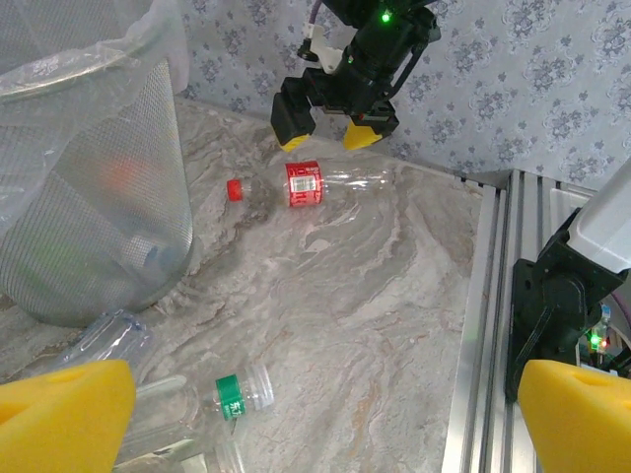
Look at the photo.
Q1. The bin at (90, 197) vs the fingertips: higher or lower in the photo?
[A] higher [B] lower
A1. [A]

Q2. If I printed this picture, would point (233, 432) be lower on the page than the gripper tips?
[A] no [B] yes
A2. [B]

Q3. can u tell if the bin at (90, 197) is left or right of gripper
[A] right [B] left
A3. [B]

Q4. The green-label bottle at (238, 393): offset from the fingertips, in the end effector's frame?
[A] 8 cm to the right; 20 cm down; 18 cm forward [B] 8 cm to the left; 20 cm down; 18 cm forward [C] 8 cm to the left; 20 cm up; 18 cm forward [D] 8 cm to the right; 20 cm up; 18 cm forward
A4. [B]

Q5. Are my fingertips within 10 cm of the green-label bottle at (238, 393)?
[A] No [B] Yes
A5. [A]

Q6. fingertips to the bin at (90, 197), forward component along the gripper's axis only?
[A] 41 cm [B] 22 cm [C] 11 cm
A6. [B]

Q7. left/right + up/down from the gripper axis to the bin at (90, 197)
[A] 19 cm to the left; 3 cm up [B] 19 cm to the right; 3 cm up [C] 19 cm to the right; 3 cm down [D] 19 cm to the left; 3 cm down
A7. [D]

